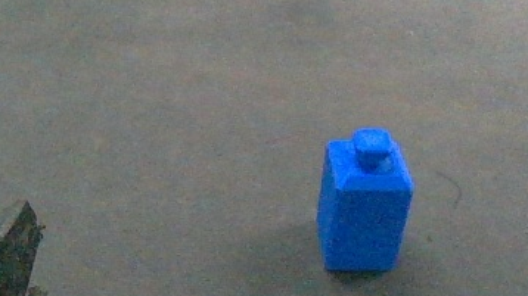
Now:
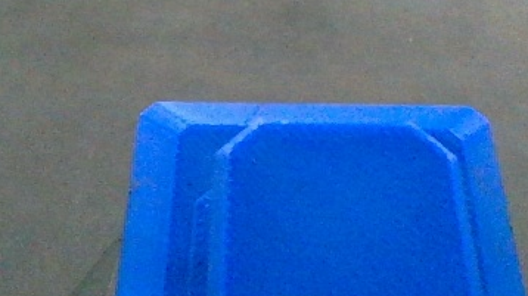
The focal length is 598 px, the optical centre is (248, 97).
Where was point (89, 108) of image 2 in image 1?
[94, 101]
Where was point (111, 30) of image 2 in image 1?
[115, 27]
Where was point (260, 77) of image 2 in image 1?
[262, 70]
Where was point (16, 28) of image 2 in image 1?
[23, 27]
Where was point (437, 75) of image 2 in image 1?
[437, 67]
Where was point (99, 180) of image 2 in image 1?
[105, 169]
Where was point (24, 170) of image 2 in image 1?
[31, 160]
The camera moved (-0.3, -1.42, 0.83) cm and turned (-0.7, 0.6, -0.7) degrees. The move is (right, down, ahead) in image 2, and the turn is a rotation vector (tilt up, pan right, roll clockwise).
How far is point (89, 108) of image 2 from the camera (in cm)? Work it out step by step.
In image 1: (94, 101)
Lens distortion: small
Corrected for the turn = (94, 101) rotated by (0.7, -0.6, 0.7) degrees = (87, 92)
Disparity in y = 92 − 108 = -16 px
Pixels from centre = 92 − 97 = -5 px
Depth = (focal length × move down − pixels from centre × move ahead) ÷ disparity = (598 × (-1.42) − (-5) × 0.83) ÷ (-16) = (-849.16 − (-4.15)) ÷ (-16) = -845.01 ÷ (-16) = 52.8 cm
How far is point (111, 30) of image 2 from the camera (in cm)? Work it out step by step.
In image 1: (115, 27)
Lens distortion: small
Corrected for the turn = (115, 27) rotated by (0.7, -0.6, 0.7) degrees = (109, 18)
Disparity in y = 18 − 30 = -12 px
Pixels from centre = 18 − 97 = -79 px
Depth = (focal length × move down − pixels from centre × move ahead) ÷ disparity = (598 × (-1.42) − (-79) × 0.83) ÷ (-12) = (-849.16 − (-65.57)) ÷ (-12) = -783.59 ÷ (-12) = 65.3 cm
